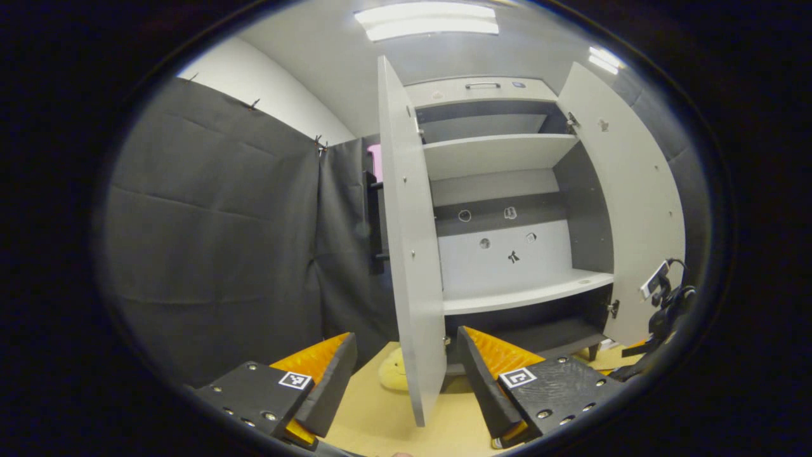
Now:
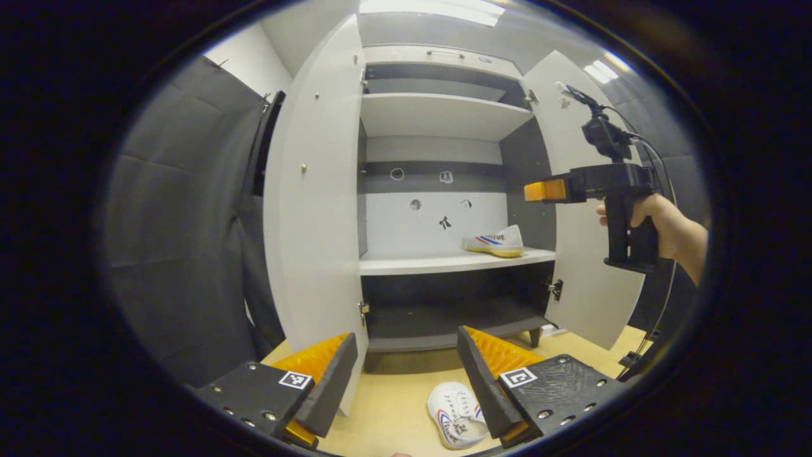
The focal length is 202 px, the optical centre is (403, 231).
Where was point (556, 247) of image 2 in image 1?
[614, 269]
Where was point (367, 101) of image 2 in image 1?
[428, 151]
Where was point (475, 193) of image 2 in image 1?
[538, 225]
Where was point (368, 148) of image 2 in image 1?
[434, 193]
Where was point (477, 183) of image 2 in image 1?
[539, 214]
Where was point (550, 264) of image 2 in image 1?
[610, 286]
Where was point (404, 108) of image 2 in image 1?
[462, 153]
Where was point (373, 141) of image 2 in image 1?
[437, 185]
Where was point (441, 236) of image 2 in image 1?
[511, 270]
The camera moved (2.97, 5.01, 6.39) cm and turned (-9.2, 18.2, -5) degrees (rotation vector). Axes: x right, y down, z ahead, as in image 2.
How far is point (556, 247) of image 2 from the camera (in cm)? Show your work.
Same point in image 1: (614, 269)
Lens distortion: too large to triangulate
Depth: about 42.0 cm
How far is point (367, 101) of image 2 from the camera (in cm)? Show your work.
Same point in image 1: (428, 151)
Lens distortion: too large to triangulate
Depth: about 44.0 cm
